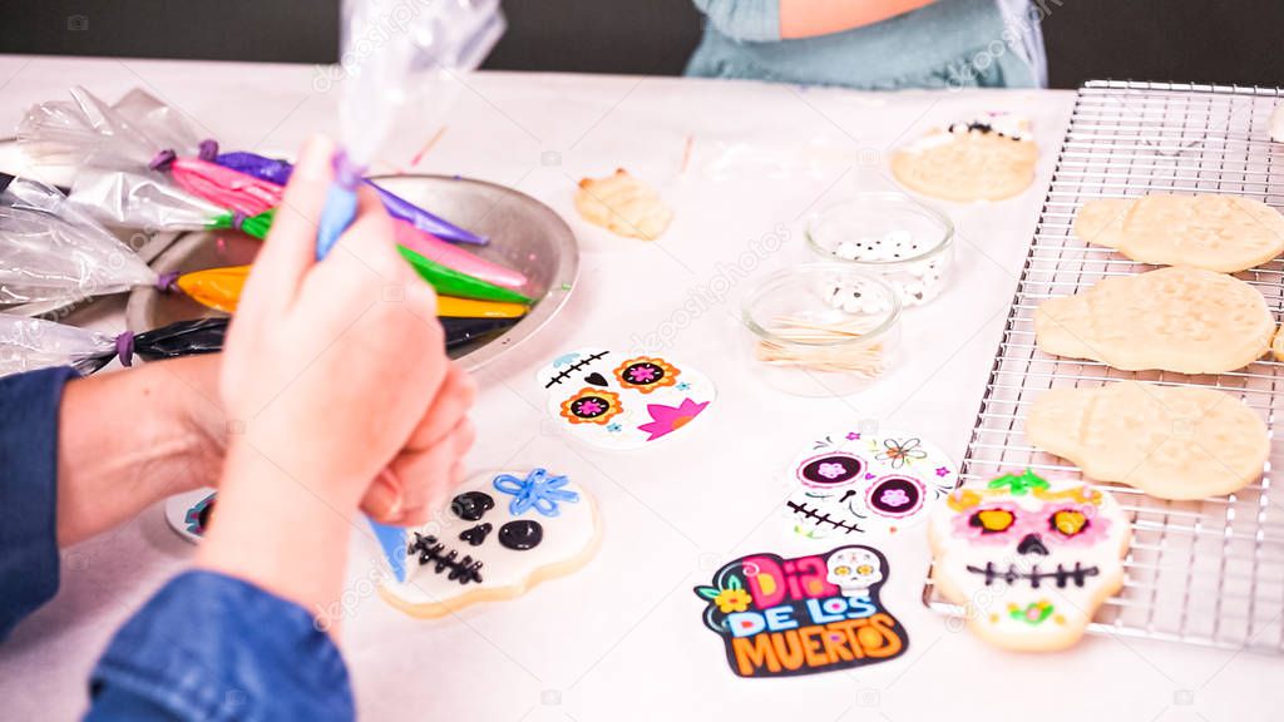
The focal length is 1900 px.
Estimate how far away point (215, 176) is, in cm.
96.3
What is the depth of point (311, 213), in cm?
65.8
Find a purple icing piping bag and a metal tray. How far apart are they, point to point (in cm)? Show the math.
Purple icing piping bag: pixel (386, 196), depth ≈ 94.0 cm
Metal tray: pixel (445, 198), depth ≈ 97.8 cm
Gap across the image ≈ 2.5 cm
Depth gap = 97.8 − 94.0 = 3.8 cm
Total distance = √(gap across the image² + depth gap²) = √(2.5² + 3.8²) = 4.5 cm
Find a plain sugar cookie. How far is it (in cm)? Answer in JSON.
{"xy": [1155, 439], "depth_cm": 75.9}
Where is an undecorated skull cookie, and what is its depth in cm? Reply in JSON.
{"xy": [1161, 322], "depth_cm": 81.1}
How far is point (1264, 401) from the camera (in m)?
0.786
